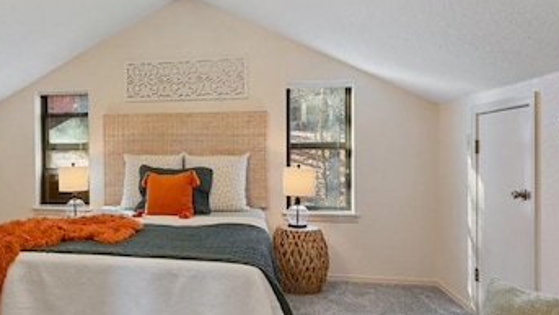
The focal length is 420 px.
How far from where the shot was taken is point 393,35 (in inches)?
114

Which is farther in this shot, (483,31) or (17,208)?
(17,208)

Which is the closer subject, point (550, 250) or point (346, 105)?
point (550, 250)

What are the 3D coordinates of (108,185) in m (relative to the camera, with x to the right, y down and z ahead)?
(-1.69, 0.28, 3.91)

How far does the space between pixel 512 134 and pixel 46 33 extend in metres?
3.47

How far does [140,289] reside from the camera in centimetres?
194

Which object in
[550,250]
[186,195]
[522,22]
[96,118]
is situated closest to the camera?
[522,22]

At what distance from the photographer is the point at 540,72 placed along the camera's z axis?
102 inches

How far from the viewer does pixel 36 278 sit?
1917 millimetres

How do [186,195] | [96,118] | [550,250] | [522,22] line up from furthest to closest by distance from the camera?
[96,118] > [186,195] > [550,250] > [522,22]

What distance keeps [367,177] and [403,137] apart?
1.52 feet

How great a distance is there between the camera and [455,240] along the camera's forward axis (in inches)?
148

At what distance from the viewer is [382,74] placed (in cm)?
385

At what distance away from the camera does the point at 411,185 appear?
4.09 metres

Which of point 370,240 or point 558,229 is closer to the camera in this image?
point 558,229

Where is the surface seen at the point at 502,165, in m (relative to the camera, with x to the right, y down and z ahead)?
(1.35, 0.05, 3.05)

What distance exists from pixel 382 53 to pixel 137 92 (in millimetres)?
2238

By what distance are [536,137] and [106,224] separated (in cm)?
250

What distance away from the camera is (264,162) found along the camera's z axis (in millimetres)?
3991

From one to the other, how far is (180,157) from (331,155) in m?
1.45

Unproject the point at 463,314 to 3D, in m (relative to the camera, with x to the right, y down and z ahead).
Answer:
(1.25, 1.11, 3.40)

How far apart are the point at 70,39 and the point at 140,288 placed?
2.68m

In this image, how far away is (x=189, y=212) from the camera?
3.26 m
